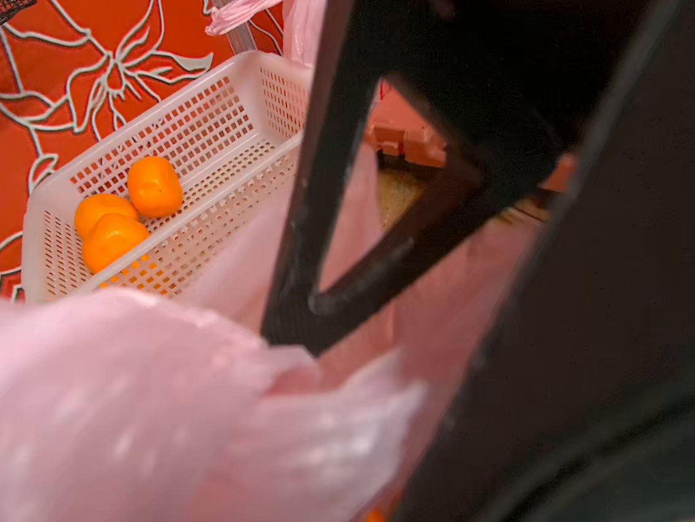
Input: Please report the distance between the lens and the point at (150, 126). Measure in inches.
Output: It's roughly 19.9 inches from the lens.
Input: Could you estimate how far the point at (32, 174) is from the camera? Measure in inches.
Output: Its depth is about 19.9 inches.
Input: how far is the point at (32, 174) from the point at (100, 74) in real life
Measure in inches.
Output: 7.0 inches or so.
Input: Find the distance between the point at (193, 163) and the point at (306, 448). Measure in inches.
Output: roughly 21.4 inches
